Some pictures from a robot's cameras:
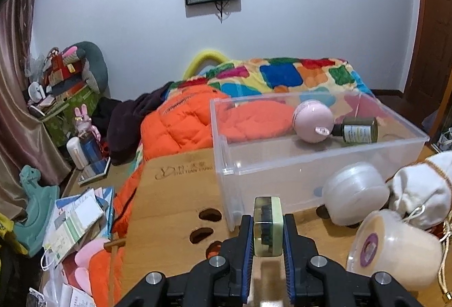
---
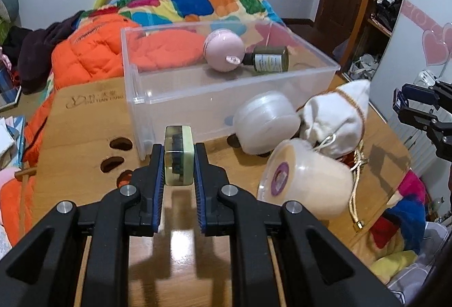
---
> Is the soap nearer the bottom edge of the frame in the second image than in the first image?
no
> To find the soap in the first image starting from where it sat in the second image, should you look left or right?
right
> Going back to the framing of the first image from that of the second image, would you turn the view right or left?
left
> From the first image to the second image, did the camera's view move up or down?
down
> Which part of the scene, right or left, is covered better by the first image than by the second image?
left
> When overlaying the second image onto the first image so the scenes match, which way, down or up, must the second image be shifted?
down
